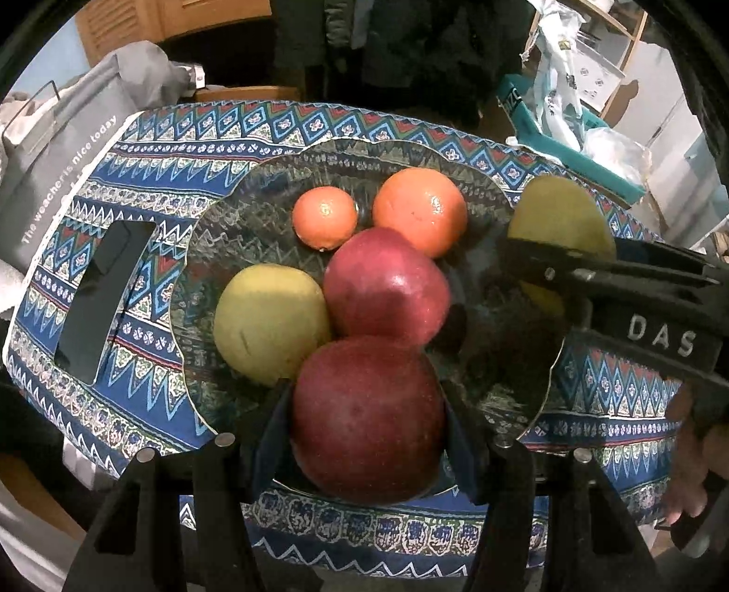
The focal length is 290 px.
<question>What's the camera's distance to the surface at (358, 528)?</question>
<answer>Around 12.6 cm.</answer>
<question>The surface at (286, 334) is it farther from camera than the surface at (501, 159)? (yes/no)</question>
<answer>No.</answer>
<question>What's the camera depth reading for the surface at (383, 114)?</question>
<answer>Around 26.7 cm.</answer>
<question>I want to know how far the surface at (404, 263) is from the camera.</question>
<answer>Around 13.7 cm.</answer>
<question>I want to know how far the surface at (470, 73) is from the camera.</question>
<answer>Around 42.0 cm.</answer>
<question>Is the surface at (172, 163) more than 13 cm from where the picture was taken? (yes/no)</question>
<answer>Yes.</answer>
